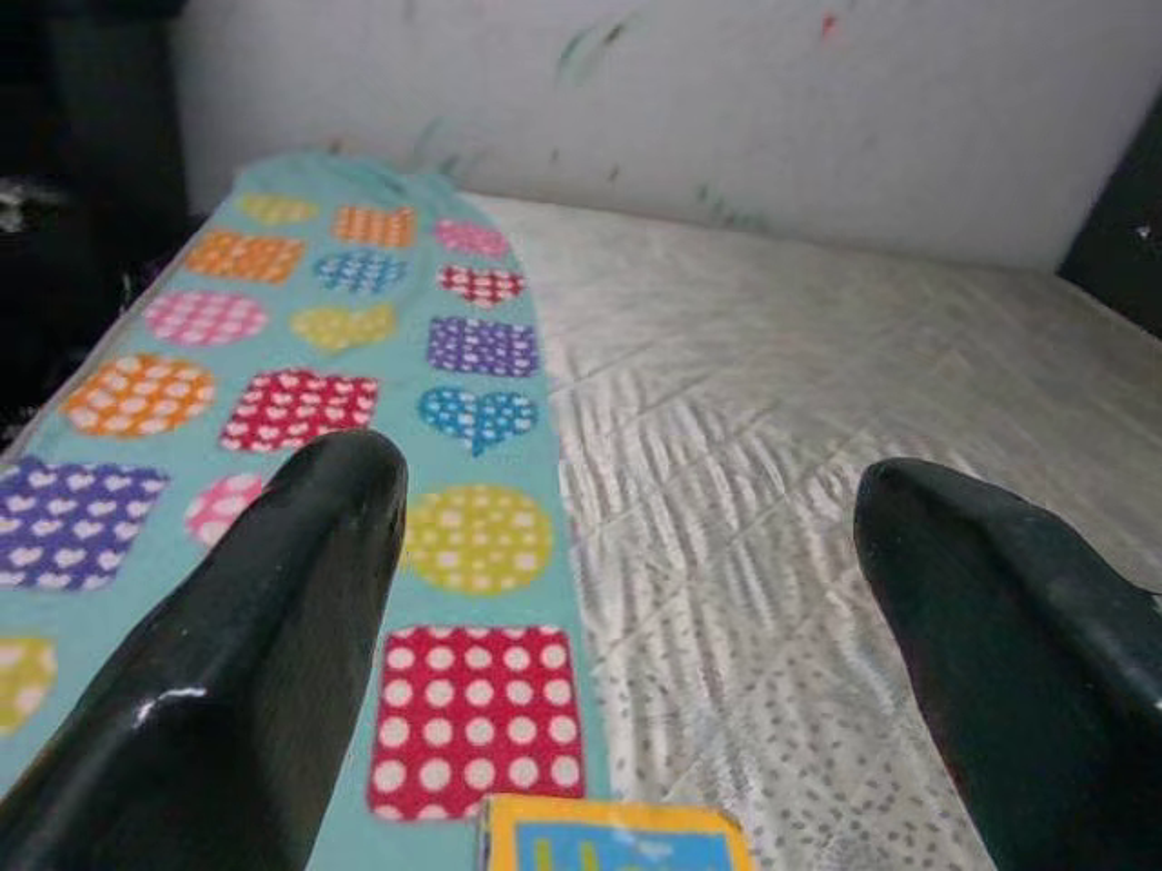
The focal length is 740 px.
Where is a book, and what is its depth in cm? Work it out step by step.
Location: (610, 839)
Endpoints: (485, 832), (743, 832)
Span in pixels = 743 - 485 = 258 px
Physical span: about 15.7 cm
Depth = focal length * physical span / span in pixels = 740 * 15.7 / 258 = 45.0 cm
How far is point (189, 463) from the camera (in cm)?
62.4
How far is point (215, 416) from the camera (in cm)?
68.1
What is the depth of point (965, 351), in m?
1.161
